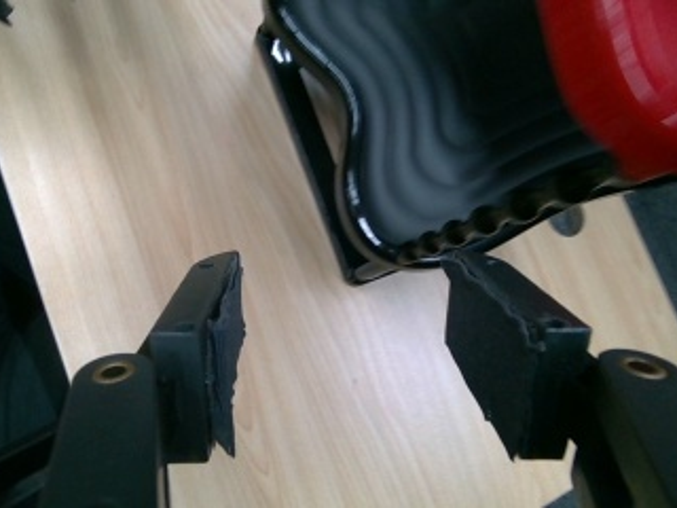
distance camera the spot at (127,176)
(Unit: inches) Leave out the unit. 15.2
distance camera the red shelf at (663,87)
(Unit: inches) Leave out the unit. 5.4
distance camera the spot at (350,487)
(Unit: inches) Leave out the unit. 15.7
